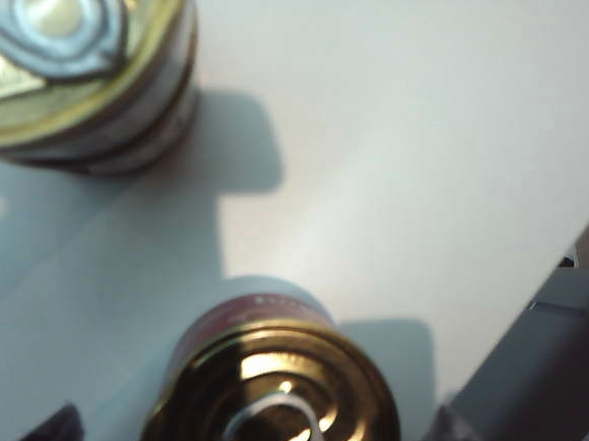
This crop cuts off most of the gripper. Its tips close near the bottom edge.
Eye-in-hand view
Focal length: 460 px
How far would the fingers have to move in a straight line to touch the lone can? I estimate 0.5 centimeters.
